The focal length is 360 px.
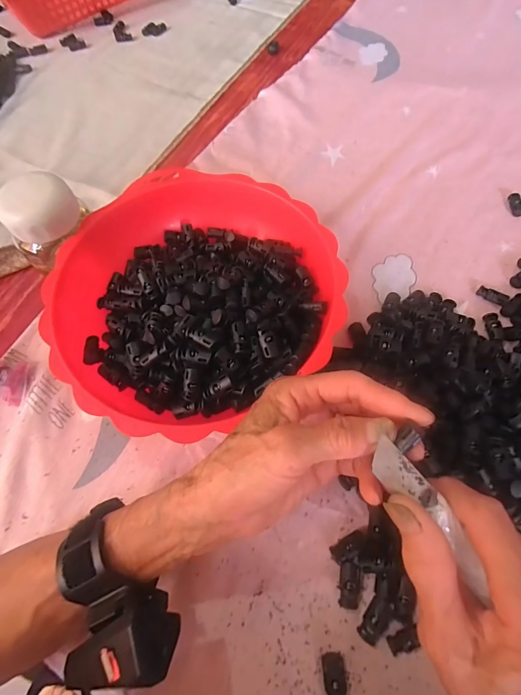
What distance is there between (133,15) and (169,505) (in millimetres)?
789

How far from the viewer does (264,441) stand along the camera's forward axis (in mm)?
193

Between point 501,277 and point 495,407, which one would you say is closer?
point 495,407

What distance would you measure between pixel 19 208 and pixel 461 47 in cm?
67.9

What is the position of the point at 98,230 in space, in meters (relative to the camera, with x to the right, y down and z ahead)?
(-0.151, -0.110, 0.332)

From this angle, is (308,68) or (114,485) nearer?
(114,485)

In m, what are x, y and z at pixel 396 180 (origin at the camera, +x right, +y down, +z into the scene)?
(0.166, -0.205, 0.435)

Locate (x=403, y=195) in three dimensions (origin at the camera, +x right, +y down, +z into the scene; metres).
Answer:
(0.171, -0.182, 0.425)

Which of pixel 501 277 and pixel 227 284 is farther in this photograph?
pixel 501 277

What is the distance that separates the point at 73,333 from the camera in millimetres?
301

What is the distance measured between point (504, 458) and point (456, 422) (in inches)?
1.39

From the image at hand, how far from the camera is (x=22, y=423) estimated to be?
325mm

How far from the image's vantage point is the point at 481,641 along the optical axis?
16.6 centimetres

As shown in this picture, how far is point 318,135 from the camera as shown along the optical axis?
1.528 feet

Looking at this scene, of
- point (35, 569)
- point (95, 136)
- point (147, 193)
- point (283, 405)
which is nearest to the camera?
point (283, 405)

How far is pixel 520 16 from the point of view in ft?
1.90

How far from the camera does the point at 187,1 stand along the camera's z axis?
62.8 centimetres

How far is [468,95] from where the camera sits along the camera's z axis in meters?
0.49

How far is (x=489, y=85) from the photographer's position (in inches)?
19.81

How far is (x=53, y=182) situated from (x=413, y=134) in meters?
0.44

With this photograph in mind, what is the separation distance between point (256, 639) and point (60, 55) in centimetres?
79.2

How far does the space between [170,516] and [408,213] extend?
0.39 m

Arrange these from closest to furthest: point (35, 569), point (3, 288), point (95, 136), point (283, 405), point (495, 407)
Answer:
1. point (283, 405)
2. point (35, 569)
3. point (495, 407)
4. point (3, 288)
5. point (95, 136)
